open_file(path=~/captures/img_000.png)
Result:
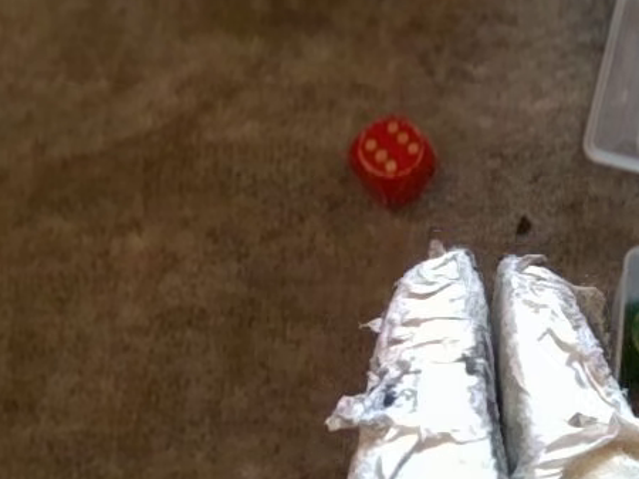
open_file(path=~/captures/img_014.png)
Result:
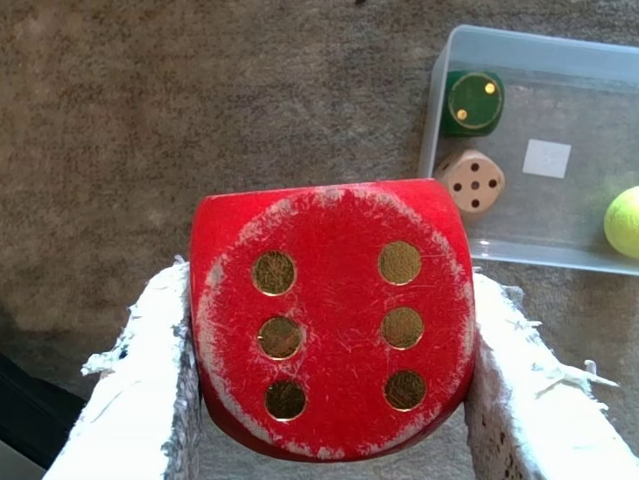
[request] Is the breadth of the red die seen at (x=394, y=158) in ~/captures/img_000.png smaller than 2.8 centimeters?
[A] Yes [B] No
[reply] [B]
